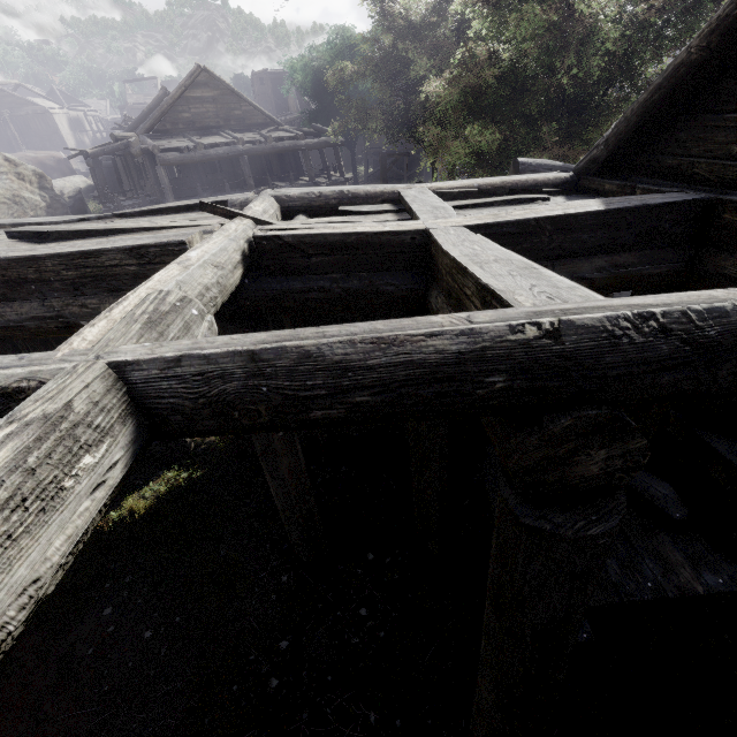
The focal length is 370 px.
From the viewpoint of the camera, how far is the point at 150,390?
1398 mm

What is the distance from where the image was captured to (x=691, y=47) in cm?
321

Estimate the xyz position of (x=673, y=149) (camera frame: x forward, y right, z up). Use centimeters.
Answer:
(378, 312, 225)

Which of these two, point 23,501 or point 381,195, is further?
point 381,195

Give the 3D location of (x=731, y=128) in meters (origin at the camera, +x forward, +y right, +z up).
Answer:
(3.17, 3.12, 2.06)

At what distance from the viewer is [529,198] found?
464cm

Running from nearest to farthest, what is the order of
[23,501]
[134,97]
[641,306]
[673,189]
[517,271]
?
[23,501] → [641,306] → [517,271] → [673,189] → [134,97]

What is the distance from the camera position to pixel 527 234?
3.32 metres

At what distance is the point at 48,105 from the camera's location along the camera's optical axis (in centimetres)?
4981

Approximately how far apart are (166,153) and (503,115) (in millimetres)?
16508

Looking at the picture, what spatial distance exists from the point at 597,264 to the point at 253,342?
3.41 meters

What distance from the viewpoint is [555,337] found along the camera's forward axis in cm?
132

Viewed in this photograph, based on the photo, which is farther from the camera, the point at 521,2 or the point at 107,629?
the point at 521,2

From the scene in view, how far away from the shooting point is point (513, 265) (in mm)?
2076

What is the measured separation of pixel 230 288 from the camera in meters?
2.92

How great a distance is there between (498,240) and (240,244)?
2330 mm

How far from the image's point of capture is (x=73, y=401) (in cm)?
126

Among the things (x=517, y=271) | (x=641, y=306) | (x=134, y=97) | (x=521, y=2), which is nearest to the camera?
(x=641, y=306)

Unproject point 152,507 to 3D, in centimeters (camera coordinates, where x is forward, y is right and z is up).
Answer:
(720, -422, -271)

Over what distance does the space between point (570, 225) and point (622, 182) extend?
5.64ft

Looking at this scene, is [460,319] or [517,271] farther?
[517,271]

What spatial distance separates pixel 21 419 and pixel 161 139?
81.7 ft

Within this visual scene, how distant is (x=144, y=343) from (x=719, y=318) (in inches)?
86.4
